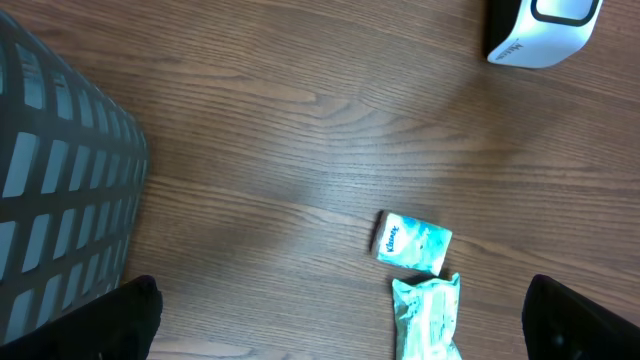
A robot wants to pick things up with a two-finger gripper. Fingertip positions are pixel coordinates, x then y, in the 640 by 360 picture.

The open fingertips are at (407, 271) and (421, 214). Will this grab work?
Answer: Yes

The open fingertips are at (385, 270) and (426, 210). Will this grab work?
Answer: Yes

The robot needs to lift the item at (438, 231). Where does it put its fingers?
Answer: [[397, 272], [415, 209]]

